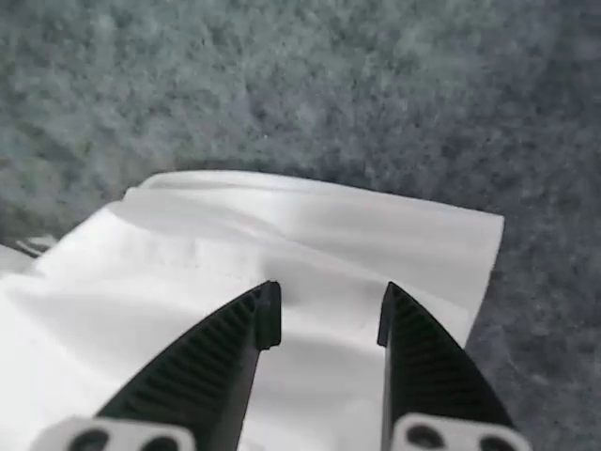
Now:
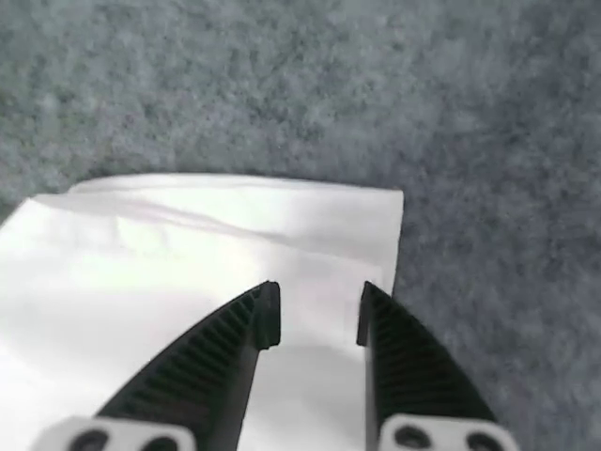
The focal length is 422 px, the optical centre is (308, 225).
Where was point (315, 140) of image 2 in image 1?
[406, 67]
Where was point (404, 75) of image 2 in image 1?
out of view
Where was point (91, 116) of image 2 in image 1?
[147, 39]
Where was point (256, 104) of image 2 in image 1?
[339, 23]
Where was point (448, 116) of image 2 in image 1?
[568, 39]
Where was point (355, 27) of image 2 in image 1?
out of view
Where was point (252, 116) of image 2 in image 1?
[333, 38]
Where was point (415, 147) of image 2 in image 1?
[525, 77]
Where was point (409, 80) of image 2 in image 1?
out of view
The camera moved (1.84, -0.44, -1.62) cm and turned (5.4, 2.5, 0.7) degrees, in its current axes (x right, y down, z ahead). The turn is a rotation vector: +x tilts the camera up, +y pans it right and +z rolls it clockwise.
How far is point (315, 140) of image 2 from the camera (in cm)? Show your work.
Match in image 1: (406, 67)
Lens distortion: small
Without the rotation = (406, 67) rotated by (-5.4, -2.5, -0.7) degrees = (383, 111)
Shift in x = 383 - 315 = 68 px
Pixels from centre = 383 - 308 = 75 px
Depth = (focal length × move right - pixels from centre × move ahead) / shift = (422 × 1.84 - 75 × (-1.62)) / 68 = (776.48 - (-121.5)) / 68 = 897.98 / 68 = 13.2 cm
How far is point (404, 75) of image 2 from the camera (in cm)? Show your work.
Match in image 1: out of view, so can't triangulate
Estimated depth ≈ 13.0 cm
